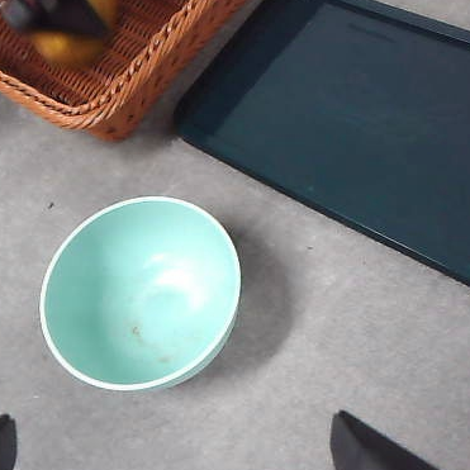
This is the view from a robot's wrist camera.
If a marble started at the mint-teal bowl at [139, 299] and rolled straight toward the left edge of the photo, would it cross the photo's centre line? no
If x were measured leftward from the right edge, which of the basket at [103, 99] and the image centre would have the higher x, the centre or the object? the object
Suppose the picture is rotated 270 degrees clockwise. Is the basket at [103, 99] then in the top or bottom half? bottom
